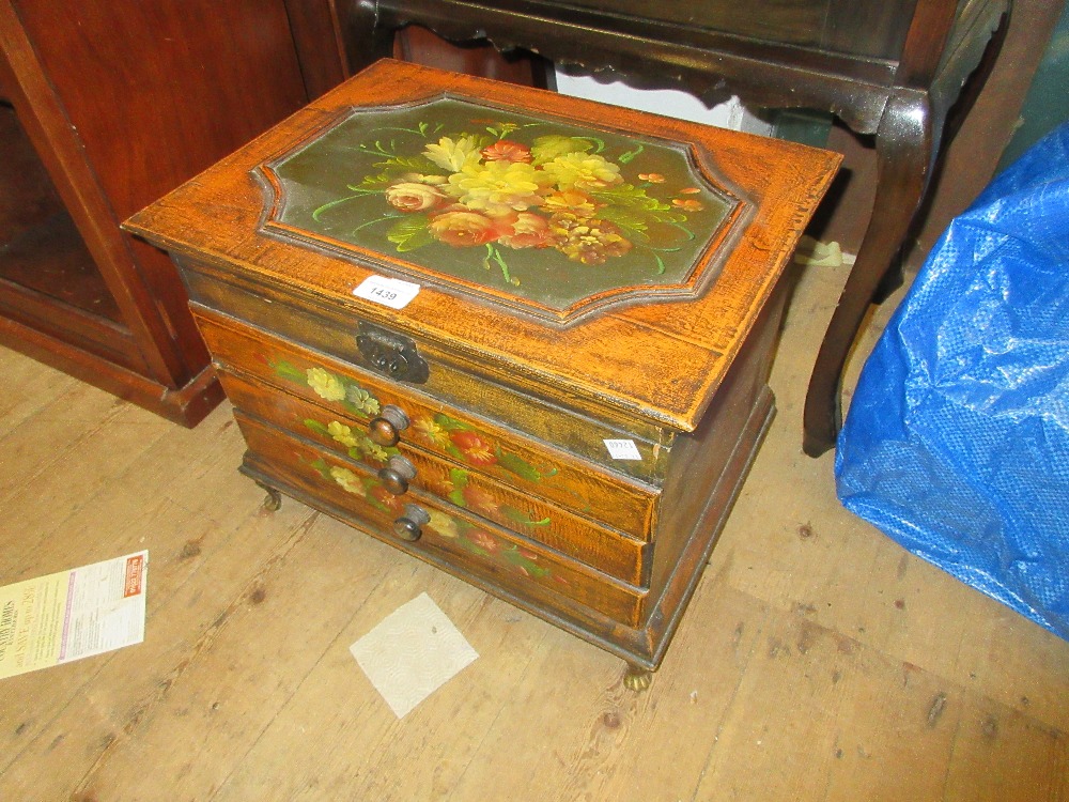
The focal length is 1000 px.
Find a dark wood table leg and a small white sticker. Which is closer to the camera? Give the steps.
Dark wood table leg: pixel (872, 253), depth ≈ 82.4 cm
Small white sticker: pixel (387, 291), depth ≈ 69.2 cm
Comparison: 69.2 < 82.4
Answer: small white sticker
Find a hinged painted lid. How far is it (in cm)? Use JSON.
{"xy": [516, 231], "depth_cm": 73.3}
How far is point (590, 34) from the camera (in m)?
0.818
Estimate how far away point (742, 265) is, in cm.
70.4
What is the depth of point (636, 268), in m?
0.700
